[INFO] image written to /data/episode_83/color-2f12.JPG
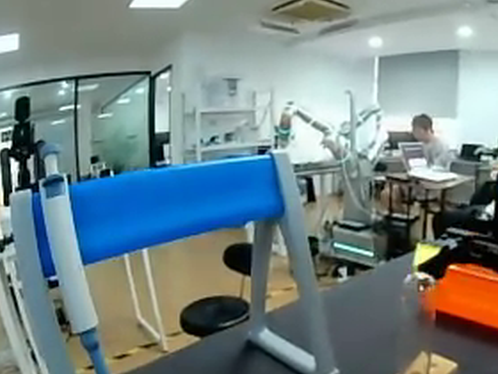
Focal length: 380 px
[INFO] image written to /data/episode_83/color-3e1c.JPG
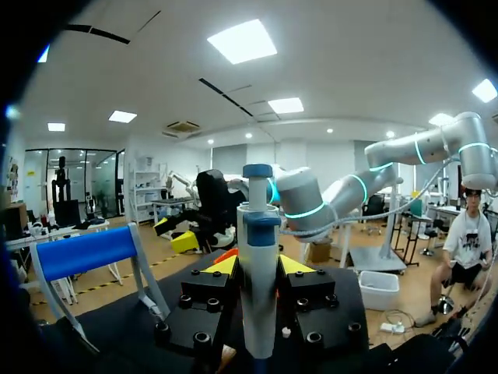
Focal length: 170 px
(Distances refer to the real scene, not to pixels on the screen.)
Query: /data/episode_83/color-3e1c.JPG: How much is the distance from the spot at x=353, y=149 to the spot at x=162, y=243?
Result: Best guess: 5.72 m.
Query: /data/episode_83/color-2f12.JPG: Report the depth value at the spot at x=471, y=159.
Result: About 4.55 m.
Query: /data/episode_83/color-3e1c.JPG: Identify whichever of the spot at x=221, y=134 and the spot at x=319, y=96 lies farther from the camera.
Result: The spot at x=221, y=134, I'd say.
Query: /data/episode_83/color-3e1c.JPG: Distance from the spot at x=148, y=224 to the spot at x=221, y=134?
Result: The distance is about 3.29 m.
